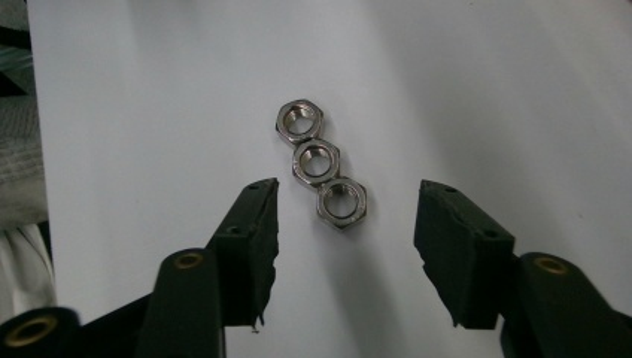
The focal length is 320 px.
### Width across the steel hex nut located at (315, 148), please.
Approx. 2.1 cm.

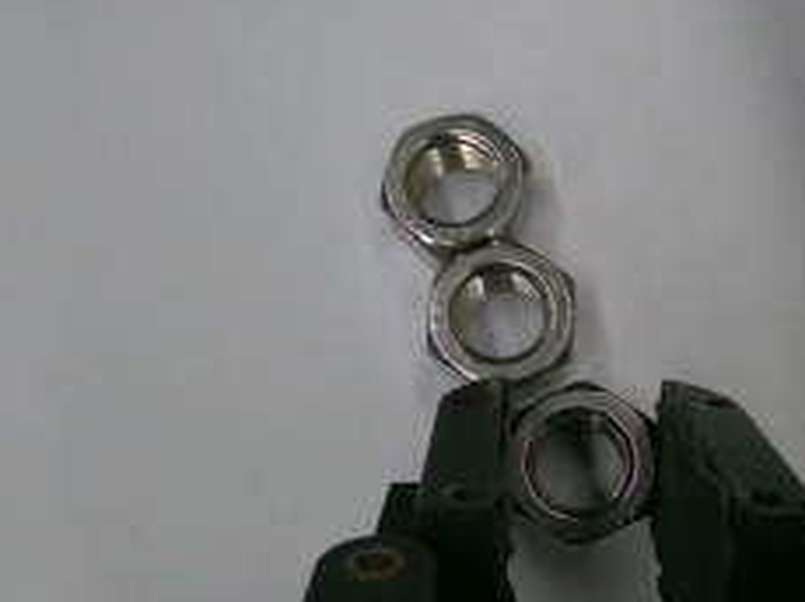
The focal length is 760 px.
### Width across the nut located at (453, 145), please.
Approx. 2.1 cm.

